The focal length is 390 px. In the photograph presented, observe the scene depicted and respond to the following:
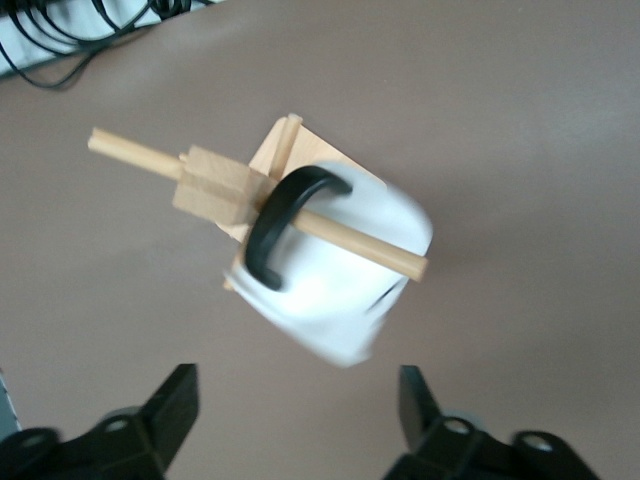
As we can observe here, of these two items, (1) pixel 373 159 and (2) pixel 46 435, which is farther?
(1) pixel 373 159

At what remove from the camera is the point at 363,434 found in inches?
19.91

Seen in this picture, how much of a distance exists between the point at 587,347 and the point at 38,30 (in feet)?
2.634

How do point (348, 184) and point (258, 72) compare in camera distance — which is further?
point (258, 72)

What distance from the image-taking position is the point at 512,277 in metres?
0.482

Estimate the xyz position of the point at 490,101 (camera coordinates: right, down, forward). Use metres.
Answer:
(0.204, -0.174, 0.469)

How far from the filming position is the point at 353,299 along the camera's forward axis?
0.201 metres

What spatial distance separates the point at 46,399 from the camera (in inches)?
20.65

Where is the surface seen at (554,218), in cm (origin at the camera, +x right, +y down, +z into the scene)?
(28.5, -3.2, 47.5)

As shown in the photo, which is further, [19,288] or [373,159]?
[19,288]

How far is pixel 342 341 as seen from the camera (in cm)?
21.5

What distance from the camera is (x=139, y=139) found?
494 mm

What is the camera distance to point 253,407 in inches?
20.09

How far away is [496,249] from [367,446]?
0.999ft

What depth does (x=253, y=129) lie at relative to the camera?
1.593 feet

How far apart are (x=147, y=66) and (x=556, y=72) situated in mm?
505

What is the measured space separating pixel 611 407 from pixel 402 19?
0.551 m

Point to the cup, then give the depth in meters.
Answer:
(341, 284), 0.197 meters
